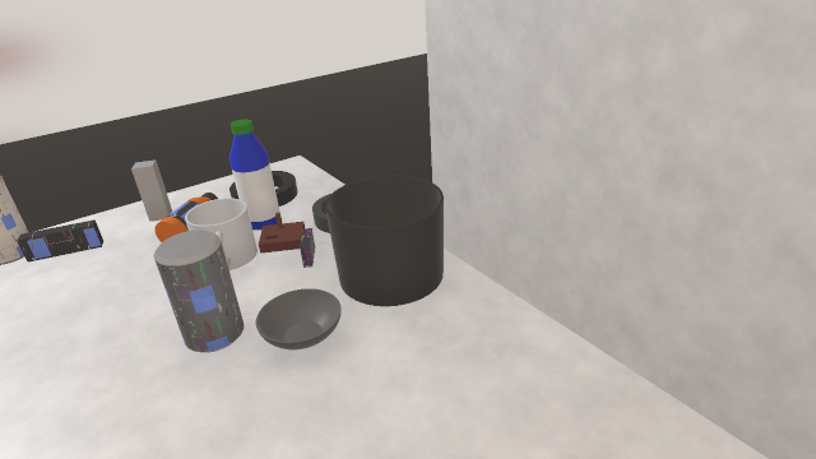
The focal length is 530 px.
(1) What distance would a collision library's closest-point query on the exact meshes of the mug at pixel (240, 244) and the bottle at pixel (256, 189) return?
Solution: Roughly 1.3 in
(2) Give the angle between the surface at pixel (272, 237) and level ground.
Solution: Roughly 3°
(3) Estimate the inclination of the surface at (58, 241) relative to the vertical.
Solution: Roughly 0°
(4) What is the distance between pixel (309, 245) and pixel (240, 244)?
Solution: Roughly 3.8 in
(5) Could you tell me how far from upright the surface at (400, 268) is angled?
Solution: Roughly 2°
